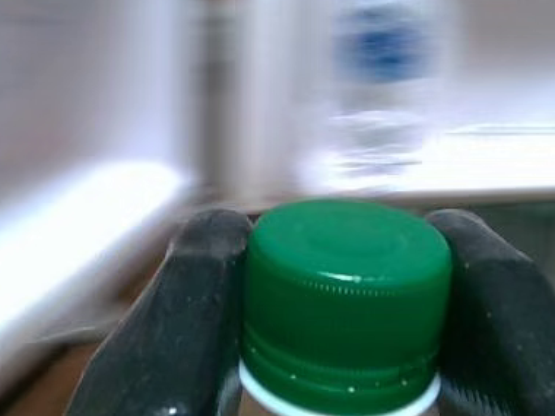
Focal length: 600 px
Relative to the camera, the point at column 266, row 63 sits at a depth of 0.495 m.
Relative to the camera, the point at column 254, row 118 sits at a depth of 0.522 m.
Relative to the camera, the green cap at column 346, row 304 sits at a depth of 0.069 m.
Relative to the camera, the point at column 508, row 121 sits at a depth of 0.570 m.
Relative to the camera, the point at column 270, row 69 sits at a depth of 0.494 m.
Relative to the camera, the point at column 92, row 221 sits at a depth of 0.486 m.
